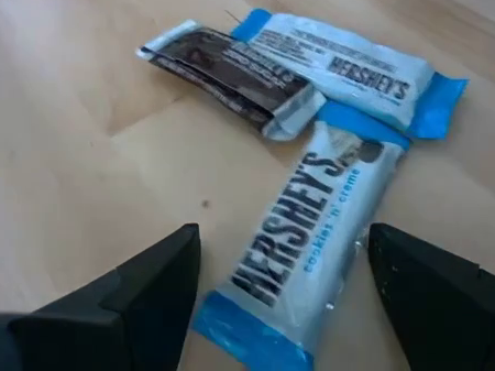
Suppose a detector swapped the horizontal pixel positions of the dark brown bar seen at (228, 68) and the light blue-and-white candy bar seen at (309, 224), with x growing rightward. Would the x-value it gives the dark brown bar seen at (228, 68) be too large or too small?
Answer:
too large
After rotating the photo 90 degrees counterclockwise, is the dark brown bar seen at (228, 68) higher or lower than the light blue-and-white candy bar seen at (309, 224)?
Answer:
lower
